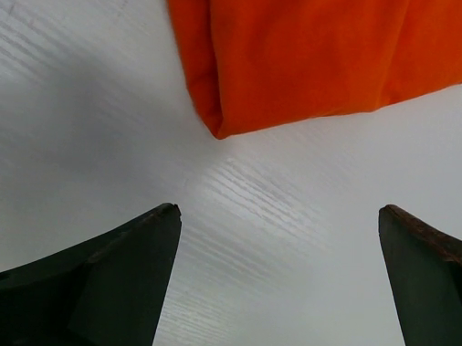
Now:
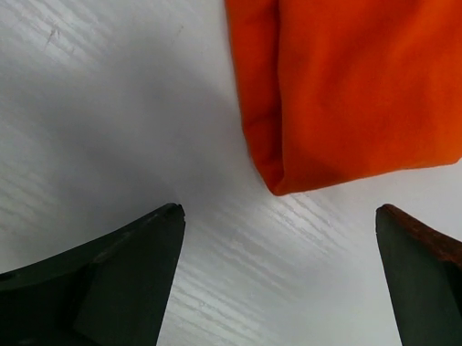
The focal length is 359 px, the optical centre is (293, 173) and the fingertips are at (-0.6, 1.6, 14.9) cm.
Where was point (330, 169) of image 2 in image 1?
[263, 115]
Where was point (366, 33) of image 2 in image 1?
out of view
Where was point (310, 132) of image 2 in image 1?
[243, 84]
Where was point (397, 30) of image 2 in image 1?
out of view
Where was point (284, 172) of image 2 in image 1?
[223, 118]
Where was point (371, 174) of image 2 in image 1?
[297, 119]
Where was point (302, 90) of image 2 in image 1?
[232, 49]
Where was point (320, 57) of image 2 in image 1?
[245, 22]
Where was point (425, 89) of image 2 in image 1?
[335, 44]
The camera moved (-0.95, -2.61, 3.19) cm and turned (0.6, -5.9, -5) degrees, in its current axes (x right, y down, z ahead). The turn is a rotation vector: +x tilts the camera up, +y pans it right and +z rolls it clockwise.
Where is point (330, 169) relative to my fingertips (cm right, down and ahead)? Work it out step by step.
Same point in image 1: (263, 115)
Lens distortion: small
With the camera's turn undone = (263, 115) rotated by (-0.6, 5.9, 5) degrees = (305, 118)
Disparity in y = 118 - 169 = -51 px
Pixels from centre = 118 - 173 = -55 px
Depth = (focal length × move down - pixels from centre × move ahead) / disparity = (359 × (-2.61) - (-55) × 3.19) / (-51) = (-936.99 - (-175.45)) / (-51) = -761.54 / (-51) = 14.9 cm
Right of the camera = (x - centre x) × depth / focal length = (330 - 293) × 14.9 / 359 = 1.5 cm
Down from the camera = (y - centre y) × depth / focal length = (169 - 173) × 14.9 / 359 = -0.2 cm
Offset = (right, down, depth) - fingertips = (1.5, -0.2, 14.9) - (-0.6, 1.6, 14.9) = (2.1, -1.8, 0.0) cm
Between the fingers? maybe
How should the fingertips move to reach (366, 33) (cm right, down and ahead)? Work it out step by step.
Same point in image 1: out of view, so can't triangulate
Depth by eye ≈ 14.3 cm
Right of the camera = (x - centre x) × depth / focal length = (366 - 293) × 14.3 / 359 = 2.9 cm
Down from the camera = (y - centre y) × depth / focal length = (33 - 173) × 14.3 / 359 = -5.6 cm
Offset = (right, down, depth) - fingertips = (2.9, -5.6, 14.3) - (-0.6, 1.6, 14.9) = (3.5, -7.2, -0.6) cm
Between the fingers? no
